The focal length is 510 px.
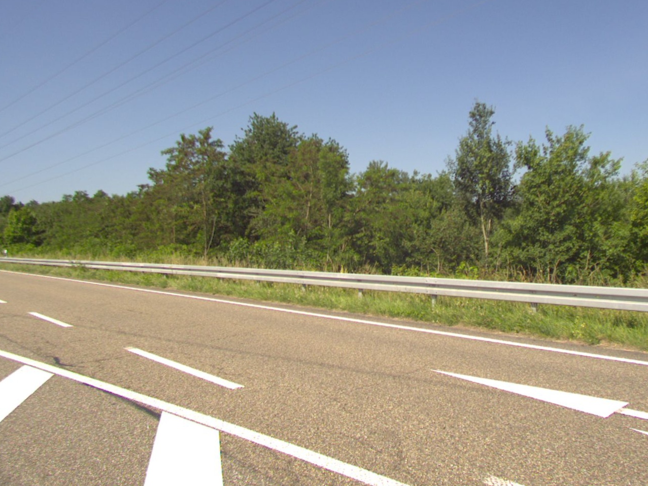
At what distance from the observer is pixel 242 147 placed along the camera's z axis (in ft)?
124

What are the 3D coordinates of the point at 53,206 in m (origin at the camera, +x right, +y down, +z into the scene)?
(-32.96, -4.43, 64.80)

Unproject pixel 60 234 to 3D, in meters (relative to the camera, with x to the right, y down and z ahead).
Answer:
(-27.58, -0.96, 55.63)

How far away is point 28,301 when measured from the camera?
15.3 meters

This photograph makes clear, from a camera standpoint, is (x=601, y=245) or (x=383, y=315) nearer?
(x=383, y=315)

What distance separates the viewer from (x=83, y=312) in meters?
12.1

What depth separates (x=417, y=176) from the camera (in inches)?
1581

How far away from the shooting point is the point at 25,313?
1240cm

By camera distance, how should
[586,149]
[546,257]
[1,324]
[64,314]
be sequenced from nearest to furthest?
[1,324], [64,314], [546,257], [586,149]

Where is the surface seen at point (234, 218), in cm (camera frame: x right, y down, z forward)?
(-698, -183, 4042)

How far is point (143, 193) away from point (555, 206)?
129 feet

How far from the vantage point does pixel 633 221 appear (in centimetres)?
1588

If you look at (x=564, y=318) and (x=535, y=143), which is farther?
(x=535, y=143)

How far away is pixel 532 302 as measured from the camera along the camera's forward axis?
786 cm

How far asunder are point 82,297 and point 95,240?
29981mm

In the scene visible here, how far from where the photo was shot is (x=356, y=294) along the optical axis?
13065mm

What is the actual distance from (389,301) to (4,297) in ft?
43.5

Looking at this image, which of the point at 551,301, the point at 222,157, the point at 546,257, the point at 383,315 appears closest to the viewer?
the point at 551,301

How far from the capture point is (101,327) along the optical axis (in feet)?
32.3

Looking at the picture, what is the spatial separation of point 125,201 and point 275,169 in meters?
18.5

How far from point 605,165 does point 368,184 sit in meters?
11.4

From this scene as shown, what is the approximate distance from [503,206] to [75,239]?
43.7 m

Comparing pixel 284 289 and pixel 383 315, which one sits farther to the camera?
pixel 284 289
